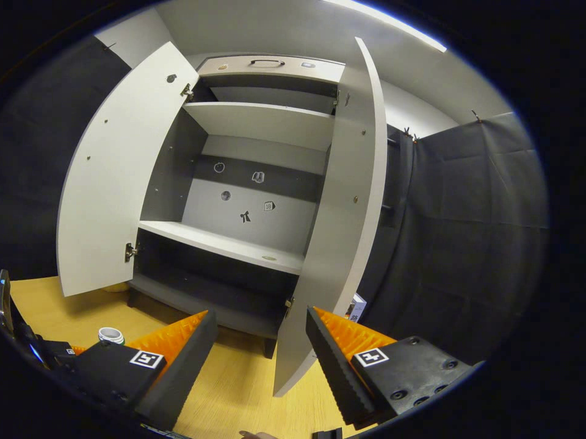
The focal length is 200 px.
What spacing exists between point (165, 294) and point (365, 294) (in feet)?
3.38

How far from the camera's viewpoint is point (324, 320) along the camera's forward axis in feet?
0.40

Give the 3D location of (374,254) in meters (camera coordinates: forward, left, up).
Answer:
(1.031, -0.473, -0.220)

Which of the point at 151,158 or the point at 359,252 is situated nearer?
the point at 359,252

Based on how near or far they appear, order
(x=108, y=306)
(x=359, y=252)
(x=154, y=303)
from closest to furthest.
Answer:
(x=359, y=252) < (x=108, y=306) < (x=154, y=303)

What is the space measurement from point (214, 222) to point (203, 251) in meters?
0.15

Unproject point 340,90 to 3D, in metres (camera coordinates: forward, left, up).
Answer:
(0.407, -0.149, 0.391)

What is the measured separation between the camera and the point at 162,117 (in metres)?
0.38

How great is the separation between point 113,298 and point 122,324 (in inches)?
6.24

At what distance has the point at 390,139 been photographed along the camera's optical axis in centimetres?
104.5

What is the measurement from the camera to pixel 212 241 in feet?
1.66

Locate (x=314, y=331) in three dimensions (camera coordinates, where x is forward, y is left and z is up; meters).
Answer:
(0.116, -0.019, -0.089)

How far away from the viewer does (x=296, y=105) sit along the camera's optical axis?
638 millimetres

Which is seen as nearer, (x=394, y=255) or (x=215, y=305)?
(x=215, y=305)

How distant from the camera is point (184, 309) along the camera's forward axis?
449 mm

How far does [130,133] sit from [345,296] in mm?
546

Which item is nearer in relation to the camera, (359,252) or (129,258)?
(359,252)

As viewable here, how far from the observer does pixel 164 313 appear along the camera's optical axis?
0.51 meters

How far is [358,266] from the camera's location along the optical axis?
0.18 m

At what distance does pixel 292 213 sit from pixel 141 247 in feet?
1.77

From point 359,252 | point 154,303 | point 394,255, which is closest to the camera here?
point 359,252

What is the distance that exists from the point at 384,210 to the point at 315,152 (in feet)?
1.94

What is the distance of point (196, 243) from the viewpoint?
0.43 meters
